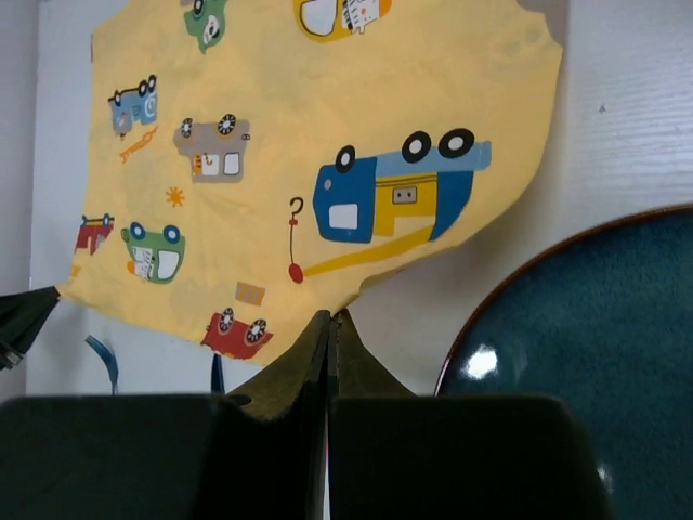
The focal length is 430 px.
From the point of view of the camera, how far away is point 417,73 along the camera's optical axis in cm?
23.3

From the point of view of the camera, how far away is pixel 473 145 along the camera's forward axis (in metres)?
0.210

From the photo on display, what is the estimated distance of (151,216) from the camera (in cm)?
42.1

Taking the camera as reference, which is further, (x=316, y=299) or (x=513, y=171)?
(x=316, y=299)

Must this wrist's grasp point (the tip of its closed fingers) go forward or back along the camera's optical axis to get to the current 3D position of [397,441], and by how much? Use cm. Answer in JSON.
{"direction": "back", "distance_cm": 11.8}

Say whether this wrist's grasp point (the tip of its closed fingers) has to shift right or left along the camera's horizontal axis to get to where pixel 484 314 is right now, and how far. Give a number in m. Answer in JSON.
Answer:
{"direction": "right", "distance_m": 0.067}

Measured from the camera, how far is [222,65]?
1.154 feet

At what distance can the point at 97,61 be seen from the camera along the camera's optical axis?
538 millimetres

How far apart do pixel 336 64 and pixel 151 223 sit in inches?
10.06

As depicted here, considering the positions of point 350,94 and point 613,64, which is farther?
point 350,94

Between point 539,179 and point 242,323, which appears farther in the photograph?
point 242,323

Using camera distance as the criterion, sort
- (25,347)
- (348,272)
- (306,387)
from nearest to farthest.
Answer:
(306,387)
(348,272)
(25,347)

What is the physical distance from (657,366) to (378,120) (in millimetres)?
180

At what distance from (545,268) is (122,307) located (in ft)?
1.435

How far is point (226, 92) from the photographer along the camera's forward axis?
34.5 centimetres

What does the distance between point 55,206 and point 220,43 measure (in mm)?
443

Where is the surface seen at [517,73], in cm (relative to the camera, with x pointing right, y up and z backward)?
(7.9, 8.9, -19.9)

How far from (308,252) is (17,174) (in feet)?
2.189

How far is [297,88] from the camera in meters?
0.293

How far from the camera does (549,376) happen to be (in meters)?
0.183

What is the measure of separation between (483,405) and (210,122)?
14.61 inches

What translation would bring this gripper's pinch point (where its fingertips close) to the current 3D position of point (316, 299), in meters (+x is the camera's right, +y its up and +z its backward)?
(-0.015, -0.004, -0.124)

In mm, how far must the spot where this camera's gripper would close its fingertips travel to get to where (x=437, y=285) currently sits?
93

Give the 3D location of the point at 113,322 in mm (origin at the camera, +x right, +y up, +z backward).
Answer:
(-273, -68, -492)

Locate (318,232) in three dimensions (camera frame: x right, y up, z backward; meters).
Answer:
(-0.019, 0.020, -0.275)

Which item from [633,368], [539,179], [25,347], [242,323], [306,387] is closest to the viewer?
[306,387]

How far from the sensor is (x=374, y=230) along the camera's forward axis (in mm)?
246
